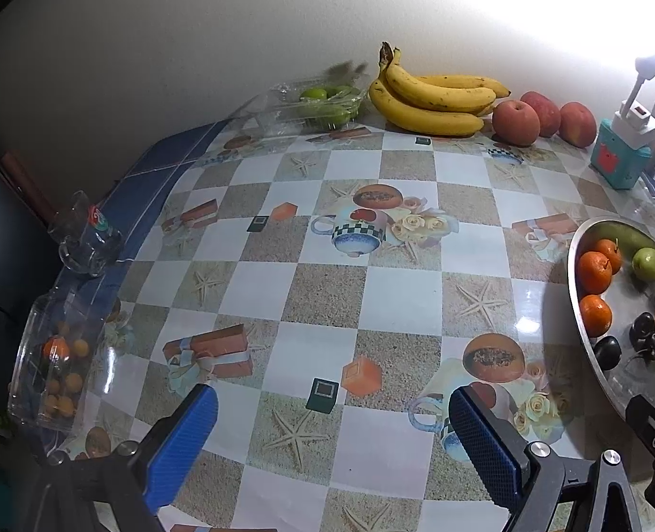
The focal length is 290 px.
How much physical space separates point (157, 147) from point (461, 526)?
832 mm

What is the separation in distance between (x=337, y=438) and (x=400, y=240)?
18.4 cm

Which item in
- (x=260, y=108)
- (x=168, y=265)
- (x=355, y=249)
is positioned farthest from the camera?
(x=260, y=108)

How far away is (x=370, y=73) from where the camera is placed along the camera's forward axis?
445 mm

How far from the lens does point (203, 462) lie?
0.182m

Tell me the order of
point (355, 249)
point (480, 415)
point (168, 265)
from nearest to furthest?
point (480, 415)
point (355, 249)
point (168, 265)

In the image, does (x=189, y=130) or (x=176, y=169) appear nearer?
(x=176, y=169)

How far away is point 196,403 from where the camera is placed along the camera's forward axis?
3.42 inches

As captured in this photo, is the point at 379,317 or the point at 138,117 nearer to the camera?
the point at 379,317

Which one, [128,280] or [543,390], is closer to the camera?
[543,390]

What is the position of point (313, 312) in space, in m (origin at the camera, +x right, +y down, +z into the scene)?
(-0.012, 0.040, 0.246)

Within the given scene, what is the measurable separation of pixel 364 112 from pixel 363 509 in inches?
19.95

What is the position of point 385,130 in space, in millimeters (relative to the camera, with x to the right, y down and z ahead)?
(85, -204, 401)

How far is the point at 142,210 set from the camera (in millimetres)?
423

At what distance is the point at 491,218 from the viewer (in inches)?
10.62

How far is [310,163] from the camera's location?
373 mm

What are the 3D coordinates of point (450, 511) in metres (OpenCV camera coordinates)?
(0.084, 0.162, 0.132)

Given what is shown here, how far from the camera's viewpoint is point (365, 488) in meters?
0.155

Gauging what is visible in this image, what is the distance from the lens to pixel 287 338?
236mm

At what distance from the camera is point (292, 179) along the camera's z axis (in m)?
0.362

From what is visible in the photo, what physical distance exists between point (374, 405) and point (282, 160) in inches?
13.00

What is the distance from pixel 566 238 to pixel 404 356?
0.227m

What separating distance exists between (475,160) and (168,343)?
0.413 metres
